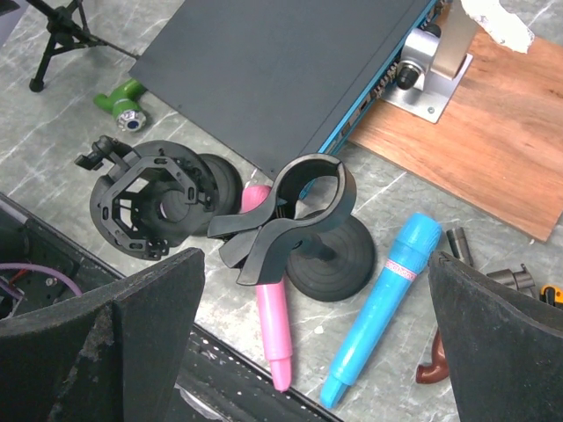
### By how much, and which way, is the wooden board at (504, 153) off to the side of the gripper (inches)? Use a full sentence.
The lateral shift required before the jaws line up with the wooden board at (504, 153) is 8.2 in to the right.

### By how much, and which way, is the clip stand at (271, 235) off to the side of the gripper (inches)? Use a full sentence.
The lateral shift required before the jaws line up with the clip stand at (271, 235) is 1.2 in to the left.

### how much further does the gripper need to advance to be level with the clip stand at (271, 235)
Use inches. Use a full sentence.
Along the gripper's pointing direction, the clip stand at (271, 235) lies ahead of the fingertips by 2.2 in.

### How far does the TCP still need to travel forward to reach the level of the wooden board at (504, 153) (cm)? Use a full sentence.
The wooden board at (504, 153) lies ahead of the gripper tips, along the gripper axis, by 25.2 cm.

